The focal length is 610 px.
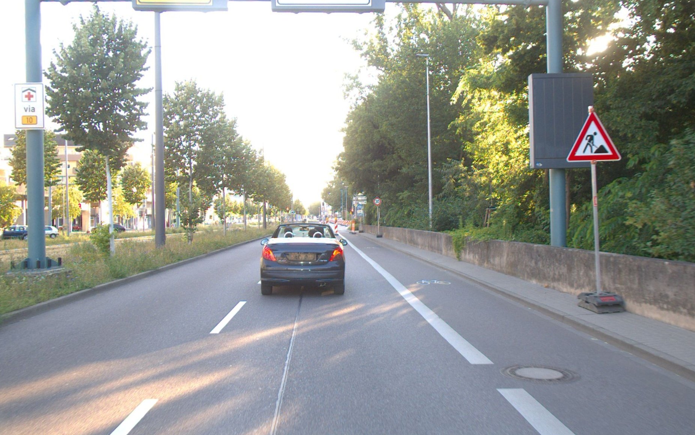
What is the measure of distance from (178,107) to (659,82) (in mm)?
20084

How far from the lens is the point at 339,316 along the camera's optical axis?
9.44 metres

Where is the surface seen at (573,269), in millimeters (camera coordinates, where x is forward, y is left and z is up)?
(11077, -4136, -912)

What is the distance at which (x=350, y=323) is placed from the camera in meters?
8.88

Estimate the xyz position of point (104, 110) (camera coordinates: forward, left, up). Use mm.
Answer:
(16638, 6637, 2780)

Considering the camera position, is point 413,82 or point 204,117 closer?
point 204,117

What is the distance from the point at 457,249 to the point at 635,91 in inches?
322

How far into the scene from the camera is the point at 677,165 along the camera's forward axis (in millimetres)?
9346

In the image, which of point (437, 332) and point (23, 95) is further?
point (23, 95)

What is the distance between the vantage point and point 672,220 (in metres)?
8.80

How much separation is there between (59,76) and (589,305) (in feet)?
49.5

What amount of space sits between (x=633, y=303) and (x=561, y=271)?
8.93 feet

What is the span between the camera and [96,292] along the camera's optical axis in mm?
11951

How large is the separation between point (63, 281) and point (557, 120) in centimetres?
1064

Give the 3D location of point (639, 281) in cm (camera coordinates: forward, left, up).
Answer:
(876, -424, -89)

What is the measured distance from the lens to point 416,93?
106 ft

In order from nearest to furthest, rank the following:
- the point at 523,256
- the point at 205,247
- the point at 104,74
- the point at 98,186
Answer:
the point at 523,256, the point at 104,74, the point at 205,247, the point at 98,186

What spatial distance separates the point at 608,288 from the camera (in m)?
9.68

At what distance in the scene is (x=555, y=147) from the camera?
12.8 m

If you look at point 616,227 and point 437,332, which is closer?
point 437,332

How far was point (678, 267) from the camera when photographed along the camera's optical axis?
776cm

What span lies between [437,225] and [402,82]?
22.6 feet

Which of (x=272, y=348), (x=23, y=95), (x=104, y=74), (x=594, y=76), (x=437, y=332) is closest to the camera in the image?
(x=272, y=348)
